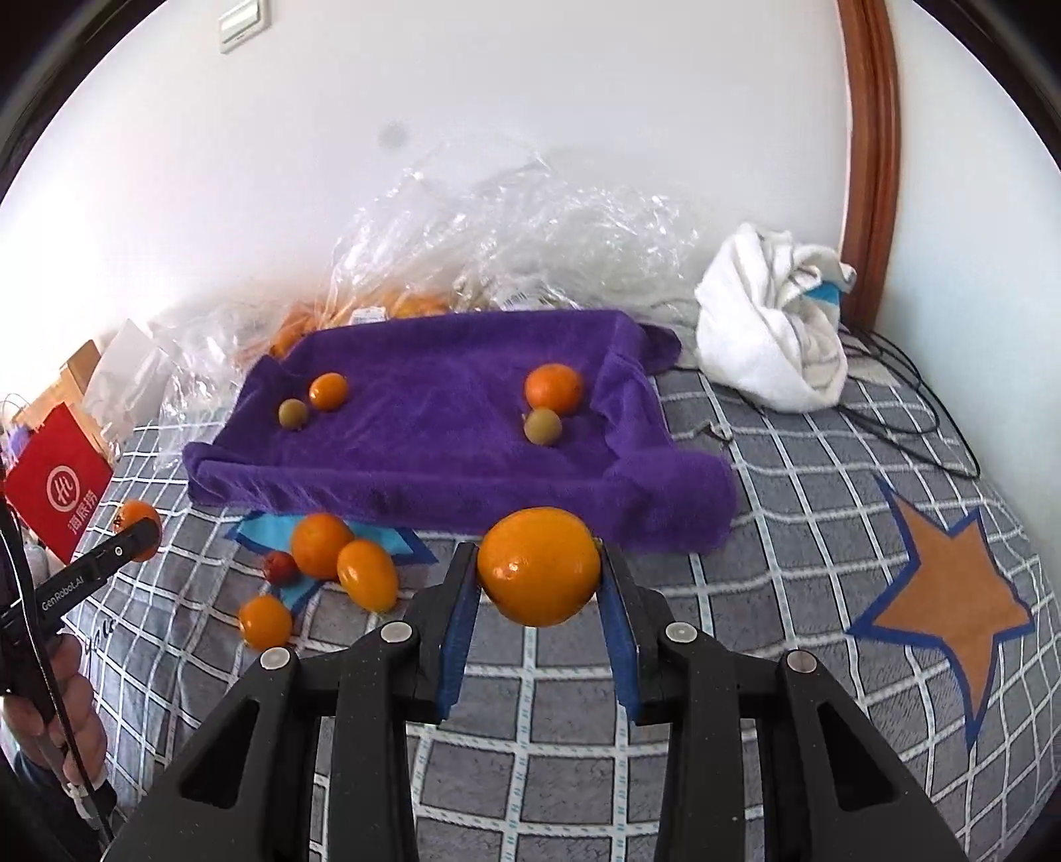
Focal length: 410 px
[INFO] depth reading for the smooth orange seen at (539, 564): 0.10 metres
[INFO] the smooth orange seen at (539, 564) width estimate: 0.03 metres
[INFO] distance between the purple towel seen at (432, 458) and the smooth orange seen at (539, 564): 0.19 metres
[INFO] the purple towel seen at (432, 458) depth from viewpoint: 0.27 metres
